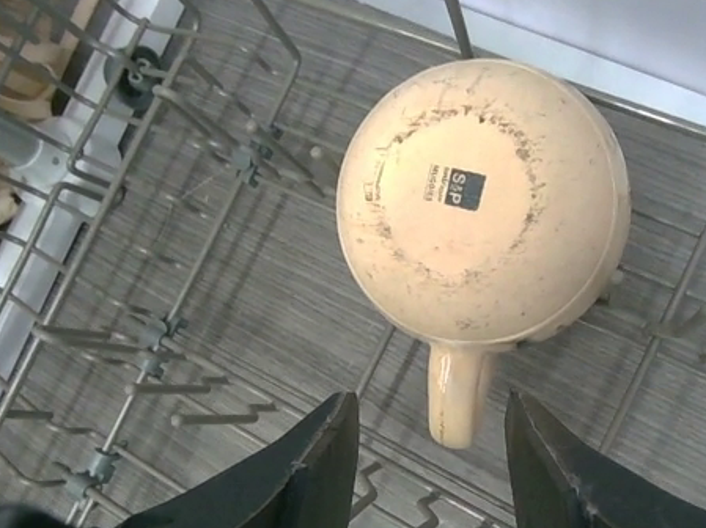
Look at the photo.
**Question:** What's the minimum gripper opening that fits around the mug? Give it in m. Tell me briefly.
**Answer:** That'd be about 0.092m.

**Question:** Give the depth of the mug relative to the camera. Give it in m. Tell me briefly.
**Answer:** 0.179m, roughly.

